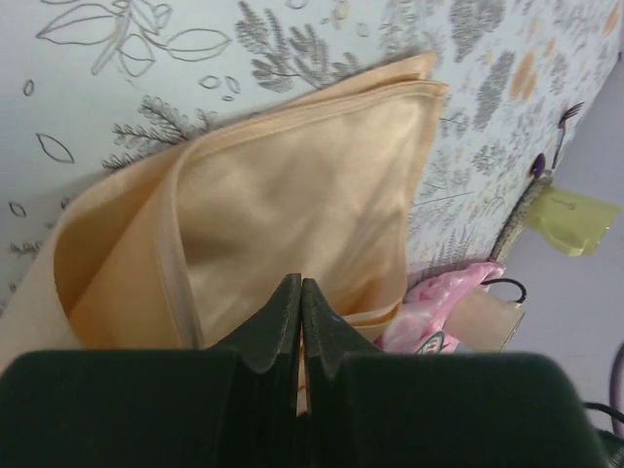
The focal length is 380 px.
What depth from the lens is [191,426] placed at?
30mm

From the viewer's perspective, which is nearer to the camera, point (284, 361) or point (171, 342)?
point (284, 361)

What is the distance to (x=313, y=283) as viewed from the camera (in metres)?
0.13

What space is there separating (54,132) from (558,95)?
0.55m

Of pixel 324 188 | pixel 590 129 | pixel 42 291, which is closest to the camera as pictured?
pixel 42 291

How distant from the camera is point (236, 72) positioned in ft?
0.40

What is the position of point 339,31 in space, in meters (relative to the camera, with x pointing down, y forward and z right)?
(-0.079, 0.146, 0.014)

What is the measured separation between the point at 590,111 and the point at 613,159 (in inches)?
4.03

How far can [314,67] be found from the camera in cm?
14.5

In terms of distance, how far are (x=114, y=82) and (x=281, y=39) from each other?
0.06 metres

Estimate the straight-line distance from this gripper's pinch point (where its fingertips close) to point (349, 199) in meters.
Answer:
0.07

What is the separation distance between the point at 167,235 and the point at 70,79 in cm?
4.6

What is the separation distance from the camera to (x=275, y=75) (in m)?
0.13

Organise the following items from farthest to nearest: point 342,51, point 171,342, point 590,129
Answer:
point 590,129 > point 342,51 > point 171,342

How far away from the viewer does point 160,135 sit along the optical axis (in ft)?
0.37

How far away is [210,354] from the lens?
0.03 m

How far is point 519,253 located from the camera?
0.81 m

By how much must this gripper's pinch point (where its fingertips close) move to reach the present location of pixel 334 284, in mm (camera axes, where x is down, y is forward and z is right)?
(10, 83, 20)

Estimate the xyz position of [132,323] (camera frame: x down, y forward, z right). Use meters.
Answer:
(0.026, 0.117, -0.053)

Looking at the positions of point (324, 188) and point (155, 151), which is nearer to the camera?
point (155, 151)

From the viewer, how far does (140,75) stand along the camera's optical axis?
0.10 metres

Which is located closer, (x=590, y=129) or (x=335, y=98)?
(x=335, y=98)

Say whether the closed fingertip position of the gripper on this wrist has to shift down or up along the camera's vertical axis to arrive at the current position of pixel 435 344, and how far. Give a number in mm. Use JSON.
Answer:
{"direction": "down", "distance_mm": 127}

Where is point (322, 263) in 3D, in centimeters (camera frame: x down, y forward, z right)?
(1.4, 20.7, 1.0)

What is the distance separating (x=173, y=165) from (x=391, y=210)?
0.516 feet

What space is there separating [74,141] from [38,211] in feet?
0.07

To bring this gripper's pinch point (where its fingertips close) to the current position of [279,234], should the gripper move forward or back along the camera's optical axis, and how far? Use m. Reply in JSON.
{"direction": "forward", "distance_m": 0.022}
